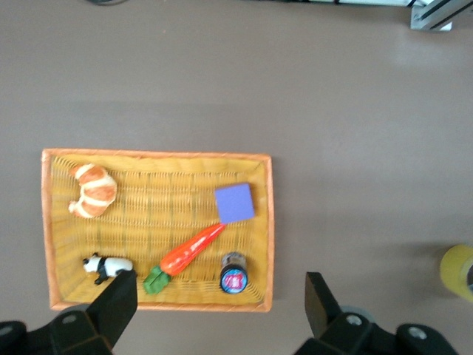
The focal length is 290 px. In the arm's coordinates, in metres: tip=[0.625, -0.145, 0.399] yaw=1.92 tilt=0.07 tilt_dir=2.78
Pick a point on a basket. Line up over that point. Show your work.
Basket: pixel (163, 205)
Spot straight below the gripper: (224, 210)
Offset right in the picture ≈ -0.118 m
Offset up in the picture ≈ 0.006 m
Picture right, in the arm's axes = (cos(yaw), sin(yaw)) = (cos(1.92), sin(1.92)) = (-0.342, 0.940)
Picture up, in the arm's axes = (-sin(yaw), cos(yaw)) = (-0.940, -0.342)
Move = offset right · picture right + offset up · picture up = -0.118 · (-0.342, 0.940) + 0.006 · (-0.940, -0.342) = (0.035, -0.113) m
New position = tip + move = (0.625, -0.145) + (0.035, -0.113) = (0.660, -0.258) m
Distance to move = √(0.035² + (-0.113)²) = 0.118 m
Already lined up (within 0.02 m)? 0.118 ≥ 0.02, so no
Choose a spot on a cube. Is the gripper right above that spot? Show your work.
Cube: pixel (233, 199)
Spot straight below the gripper: (224, 210)
Offset right in the picture ≈ 0.018 m
Offset up in the picture ≈ 0.019 m
Picture right, in the arm's axes = (cos(yaw), sin(yaw)) = (cos(1.92), sin(1.92)) = (-0.342, 0.940)
Picture up, in the arm's axes = (-sin(yaw), cos(yaw)) = (-0.940, -0.342)
Move = offset right · picture right + offset up · picture up = 0.018 · (-0.342, 0.940) + 0.019 · (-0.940, -0.342) = (-0.024, 0.010) m
New position = tip + move = (0.625, -0.145) + (-0.024, 0.010) = (0.601, -0.135) m
Distance to move = √((-0.024)² + 0.010²) = 0.026 m
Lined up (within 0.02 m)? 0.026 ≥ 0.02, so no
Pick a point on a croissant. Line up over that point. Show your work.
Croissant: pixel (97, 184)
Spot straight below the gripper: (224, 210)
Offset right in the picture ≈ -0.222 m
Offset up in the picture ≈ 0.050 m
Picture right, in the arm's axes = (cos(yaw), sin(yaw)) = (cos(1.92), sin(1.92)) = (-0.342, 0.940)
Picture up, in the arm's axes = (-sin(yaw), cos(yaw)) = (-0.940, -0.342)
Move = offset right · picture right + offset up · picture up = -0.222 · (-0.342, 0.940) + 0.050 · (-0.940, -0.342) = (0.029, -0.226) m
New position = tip + move = (0.625, -0.145) + (0.029, -0.226) = (0.654, -0.371) m
Distance to move = √(0.029² + (-0.226)²) = 0.228 m
Already lined up (within 0.02 m)? 0.228 ≥ 0.02, so no
